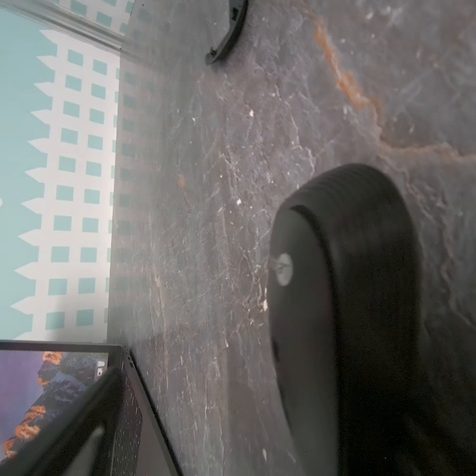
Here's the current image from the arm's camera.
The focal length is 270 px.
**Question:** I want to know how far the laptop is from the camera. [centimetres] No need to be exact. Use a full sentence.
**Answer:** The laptop is at a depth of 36 centimetres.

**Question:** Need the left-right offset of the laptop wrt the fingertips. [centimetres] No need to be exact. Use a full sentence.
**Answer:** Taken left-right from the claw, the laptop is located 26 centimetres to the left.

